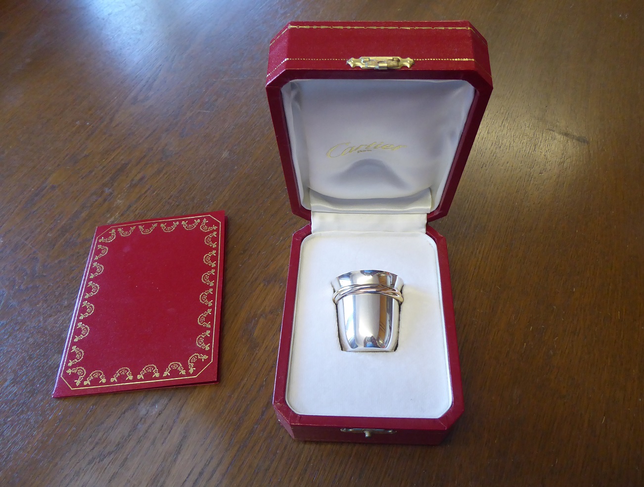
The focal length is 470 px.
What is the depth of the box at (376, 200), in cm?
22.3
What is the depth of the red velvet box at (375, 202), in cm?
22.3
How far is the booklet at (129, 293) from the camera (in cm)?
29.7
